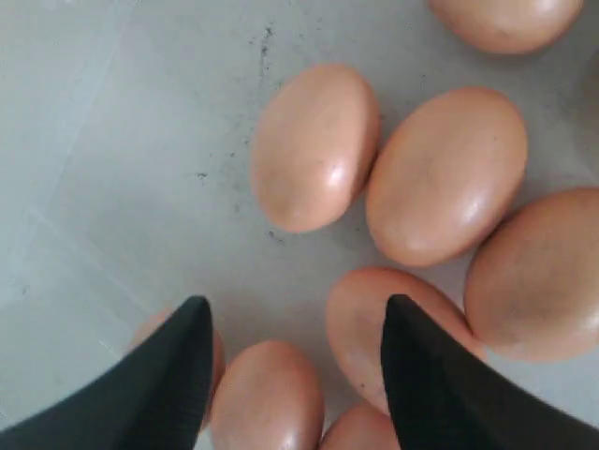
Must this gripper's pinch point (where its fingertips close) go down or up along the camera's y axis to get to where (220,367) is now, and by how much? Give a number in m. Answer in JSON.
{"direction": "down", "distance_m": 0.033}

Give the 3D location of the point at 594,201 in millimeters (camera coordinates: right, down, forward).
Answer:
(81, -1, 128)

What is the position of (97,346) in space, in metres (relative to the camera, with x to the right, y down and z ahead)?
(-0.108, 0.076, 0.251)

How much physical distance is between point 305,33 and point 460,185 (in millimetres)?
97

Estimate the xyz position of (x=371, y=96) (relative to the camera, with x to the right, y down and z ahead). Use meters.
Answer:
(0.023, -0.035, 0.148)

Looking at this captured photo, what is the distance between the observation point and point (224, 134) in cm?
20.8

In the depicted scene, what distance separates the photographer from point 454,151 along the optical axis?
134 mm

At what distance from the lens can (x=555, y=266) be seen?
5.02 inches

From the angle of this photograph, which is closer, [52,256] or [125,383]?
[125,383]

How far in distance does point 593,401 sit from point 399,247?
0.093m

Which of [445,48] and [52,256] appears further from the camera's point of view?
[52,256]

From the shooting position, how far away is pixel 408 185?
0.460 feet

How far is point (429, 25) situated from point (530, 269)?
9.6 cm

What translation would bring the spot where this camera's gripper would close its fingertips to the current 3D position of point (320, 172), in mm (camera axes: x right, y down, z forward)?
(8, -43, 27)

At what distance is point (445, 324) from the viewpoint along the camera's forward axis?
148mm

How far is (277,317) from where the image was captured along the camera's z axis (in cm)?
20.7

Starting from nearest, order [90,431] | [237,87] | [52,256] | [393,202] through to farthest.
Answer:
[90,431], [393,202], [237,87], [52,256]

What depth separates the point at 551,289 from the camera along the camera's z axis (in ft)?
0.420

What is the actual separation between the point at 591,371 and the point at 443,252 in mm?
76

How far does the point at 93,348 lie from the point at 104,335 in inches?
0.47

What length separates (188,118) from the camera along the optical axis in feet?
0.705

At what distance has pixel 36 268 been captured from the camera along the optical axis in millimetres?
262

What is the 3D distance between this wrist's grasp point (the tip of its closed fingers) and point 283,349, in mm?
57

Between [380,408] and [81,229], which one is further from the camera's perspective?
[81,229]

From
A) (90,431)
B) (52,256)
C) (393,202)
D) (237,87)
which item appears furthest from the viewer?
(52,256)

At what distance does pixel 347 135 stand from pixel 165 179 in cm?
11.3

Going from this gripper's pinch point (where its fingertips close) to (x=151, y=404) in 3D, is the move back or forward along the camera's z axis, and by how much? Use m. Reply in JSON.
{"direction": "back", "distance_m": 0.043}
